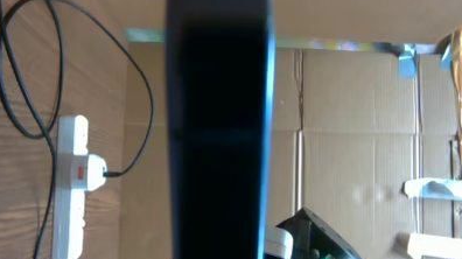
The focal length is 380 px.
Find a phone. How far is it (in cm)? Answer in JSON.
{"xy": [219, 121], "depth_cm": 5.1}
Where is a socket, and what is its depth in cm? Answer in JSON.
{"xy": [71, 189], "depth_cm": 52.5}
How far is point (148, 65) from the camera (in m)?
0.964
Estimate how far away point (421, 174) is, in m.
0.950
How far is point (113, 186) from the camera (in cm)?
86.9
